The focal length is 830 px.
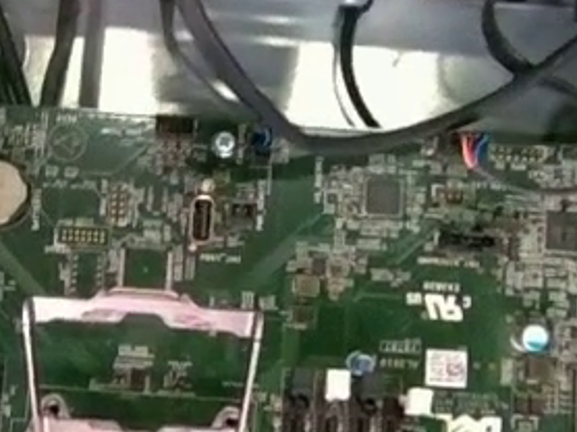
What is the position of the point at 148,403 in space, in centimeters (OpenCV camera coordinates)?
(-4.3, 5.8, 25.0)

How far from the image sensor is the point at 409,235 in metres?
0.27

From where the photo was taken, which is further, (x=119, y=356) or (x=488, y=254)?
(x=488, y=254)

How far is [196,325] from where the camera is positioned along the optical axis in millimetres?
208

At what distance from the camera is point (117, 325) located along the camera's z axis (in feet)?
0.83

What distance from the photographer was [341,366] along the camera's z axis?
0.26 m

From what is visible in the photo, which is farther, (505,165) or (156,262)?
(505,165)

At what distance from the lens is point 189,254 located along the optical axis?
0.26 meters

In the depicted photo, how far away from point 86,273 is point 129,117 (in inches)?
2.03

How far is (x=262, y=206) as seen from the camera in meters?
0.27

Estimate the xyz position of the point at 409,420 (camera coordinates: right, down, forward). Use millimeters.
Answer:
(35, 60, 244)

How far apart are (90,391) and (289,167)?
0.312 feet

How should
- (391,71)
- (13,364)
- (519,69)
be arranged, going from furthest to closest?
1. (391,71)
2. (519,69)
3. (13,364)

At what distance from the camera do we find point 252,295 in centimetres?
26.0

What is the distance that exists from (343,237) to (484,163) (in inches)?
2.05

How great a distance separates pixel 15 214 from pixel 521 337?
163 millimetres

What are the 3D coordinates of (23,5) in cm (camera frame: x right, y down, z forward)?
(-9.2, -7.4, 28.4)

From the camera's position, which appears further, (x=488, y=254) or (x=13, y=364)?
(x=488, y=254)

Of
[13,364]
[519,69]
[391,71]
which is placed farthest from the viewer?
[391,71]

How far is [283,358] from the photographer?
25.8 cm

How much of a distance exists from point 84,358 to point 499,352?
13.0 cm

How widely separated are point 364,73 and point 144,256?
0.325 ft

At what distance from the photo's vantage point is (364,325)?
26.4 centimetres
